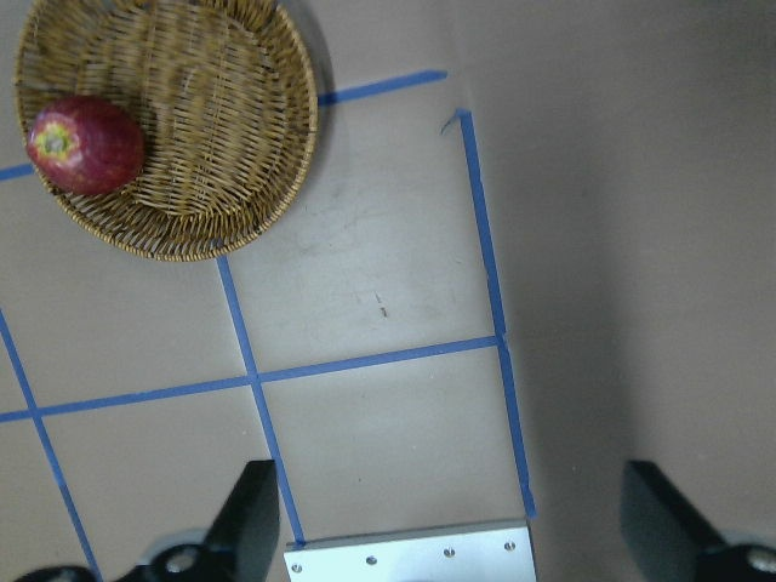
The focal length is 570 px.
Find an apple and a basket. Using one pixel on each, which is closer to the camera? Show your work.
Apple: pixel (85, 142), depth ≈ 42.0 cm
Basket: pixel (211, 75), depth ≈ 46.5 cm
Compare the depths: 42.0 < 46.5
Closer to the camera: apple
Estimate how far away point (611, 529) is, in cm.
54.1
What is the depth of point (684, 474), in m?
0.522
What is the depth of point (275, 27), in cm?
43.4
